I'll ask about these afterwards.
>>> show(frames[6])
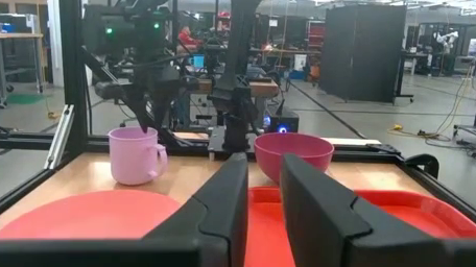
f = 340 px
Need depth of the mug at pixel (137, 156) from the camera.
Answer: Maybe 0.62 m.
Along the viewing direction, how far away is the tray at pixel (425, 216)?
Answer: About 0.55 m.
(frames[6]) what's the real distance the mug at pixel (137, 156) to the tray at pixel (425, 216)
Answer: approx 0.50 m
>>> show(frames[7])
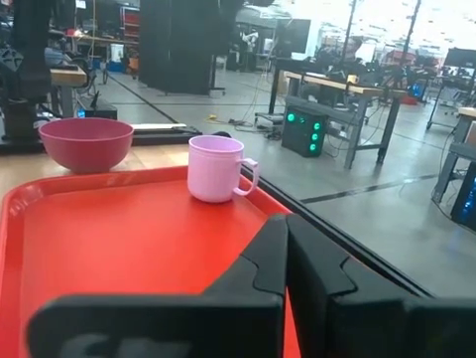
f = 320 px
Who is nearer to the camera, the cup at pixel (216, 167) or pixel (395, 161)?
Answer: The cup at pixel (216, 167), I think.
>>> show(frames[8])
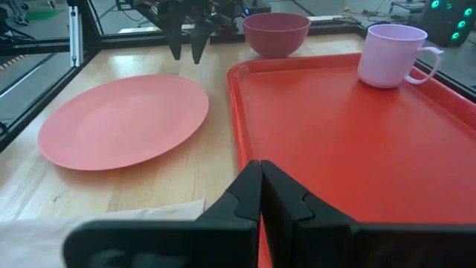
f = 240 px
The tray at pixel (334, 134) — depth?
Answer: Roughly 0.35 m.
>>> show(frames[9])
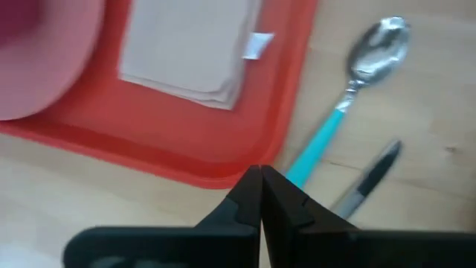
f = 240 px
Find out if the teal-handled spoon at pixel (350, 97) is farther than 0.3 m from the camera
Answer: no
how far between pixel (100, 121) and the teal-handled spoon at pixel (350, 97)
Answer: I'd say 0.25 m.
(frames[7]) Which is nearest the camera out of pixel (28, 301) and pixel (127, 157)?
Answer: The closer one is pixel (28, 301).
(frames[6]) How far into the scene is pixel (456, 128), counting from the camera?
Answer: Around 4.65 m.
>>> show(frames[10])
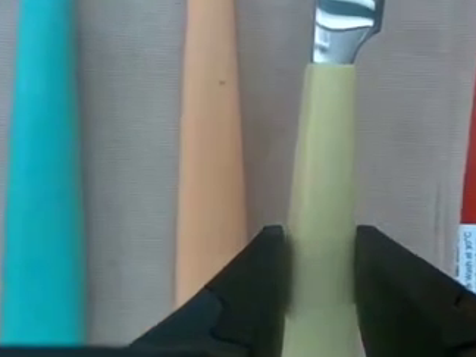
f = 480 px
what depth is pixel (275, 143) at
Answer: That's 0.12 m.
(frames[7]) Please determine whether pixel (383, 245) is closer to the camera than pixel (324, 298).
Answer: no
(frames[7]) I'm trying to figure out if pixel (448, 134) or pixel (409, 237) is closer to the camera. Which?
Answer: It looks like pixel (409, 237) is nearer.
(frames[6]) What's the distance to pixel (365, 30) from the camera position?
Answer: About 5.22 m from the camera.
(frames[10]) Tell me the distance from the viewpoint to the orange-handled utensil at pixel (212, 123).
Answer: I'd estimate 0.11 m.
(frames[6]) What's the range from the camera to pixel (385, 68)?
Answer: Roughly 5.45 m from the viewpoint.
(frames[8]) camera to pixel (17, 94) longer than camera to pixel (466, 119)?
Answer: yes
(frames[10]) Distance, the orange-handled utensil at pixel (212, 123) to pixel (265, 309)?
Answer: Best guess: 0.05 m.
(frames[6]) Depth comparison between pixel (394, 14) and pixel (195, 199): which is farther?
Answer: That would be pixel (394, 14).
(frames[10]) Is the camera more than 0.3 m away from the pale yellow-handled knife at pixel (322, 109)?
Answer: no
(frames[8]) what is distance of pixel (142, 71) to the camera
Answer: The depth is 0.54 m.
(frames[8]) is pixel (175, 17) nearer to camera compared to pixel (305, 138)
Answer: no
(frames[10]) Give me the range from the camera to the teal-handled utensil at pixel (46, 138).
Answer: Its depth is about 0.11 m.
